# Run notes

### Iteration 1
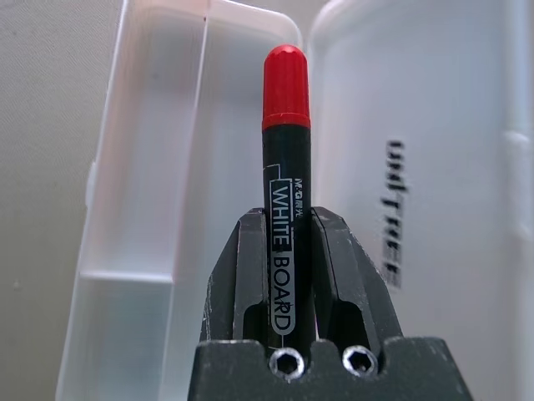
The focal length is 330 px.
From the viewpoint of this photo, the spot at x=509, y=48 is 9.2 cm away.
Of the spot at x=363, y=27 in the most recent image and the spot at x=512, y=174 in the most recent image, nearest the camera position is the spot at x=512, y=174 in the most recent image.

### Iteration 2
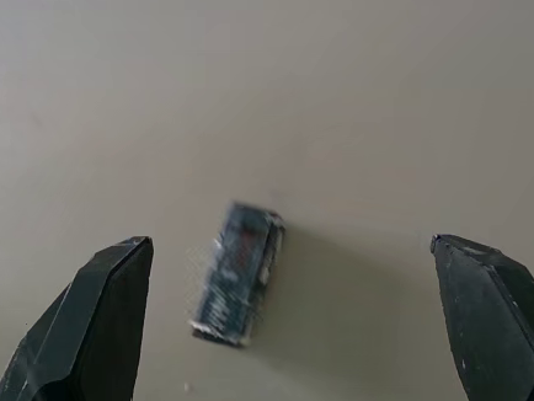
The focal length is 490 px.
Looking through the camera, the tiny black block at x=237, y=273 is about 14.7 cm away.
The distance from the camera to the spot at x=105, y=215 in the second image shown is 17.6 cm.
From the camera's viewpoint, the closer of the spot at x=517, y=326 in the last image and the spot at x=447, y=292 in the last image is the spot at x=517, y=326 in the last image.

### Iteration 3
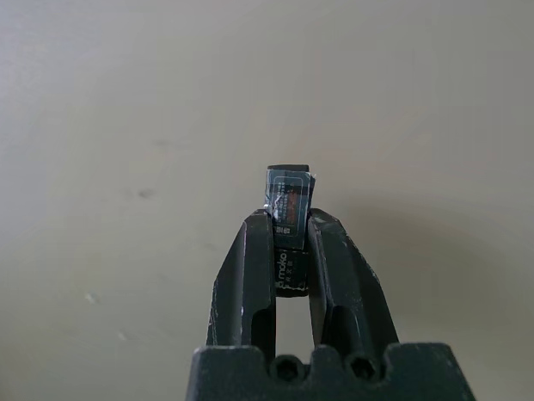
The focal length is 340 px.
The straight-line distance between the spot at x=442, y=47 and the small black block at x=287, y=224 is 10.2 cm.
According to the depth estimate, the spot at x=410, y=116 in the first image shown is 11.8 cm from the camera.
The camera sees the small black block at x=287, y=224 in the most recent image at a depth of 10.9 cm.
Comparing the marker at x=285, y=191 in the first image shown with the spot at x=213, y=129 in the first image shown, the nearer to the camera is the marker at x=285, y=191 in the first image shown.
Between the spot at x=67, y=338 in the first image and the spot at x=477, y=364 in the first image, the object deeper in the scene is the spot at x=67, y=338 in the first image.
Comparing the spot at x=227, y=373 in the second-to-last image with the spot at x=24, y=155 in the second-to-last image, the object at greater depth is the spot at x=24, y=155 in the second-to-last image.
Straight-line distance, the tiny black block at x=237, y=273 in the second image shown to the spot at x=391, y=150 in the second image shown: 6.3 cm.
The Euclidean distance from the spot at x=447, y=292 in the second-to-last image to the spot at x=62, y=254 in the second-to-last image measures 13.3 cm.
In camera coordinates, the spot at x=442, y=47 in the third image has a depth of 14.0 cm.
